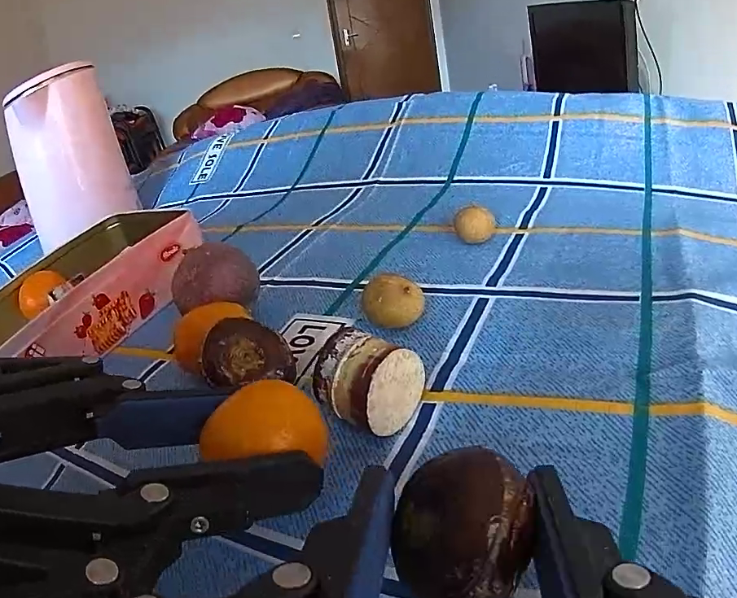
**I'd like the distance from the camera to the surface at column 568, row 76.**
170.7 centimetres.

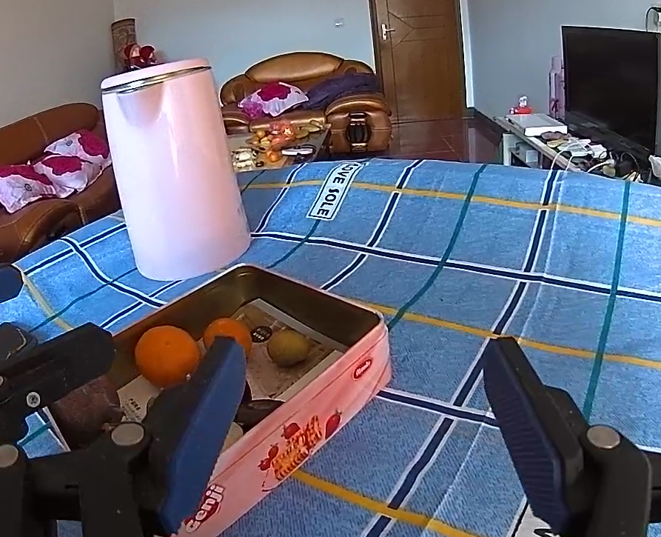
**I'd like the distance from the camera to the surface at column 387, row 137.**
325.3 centimetres.

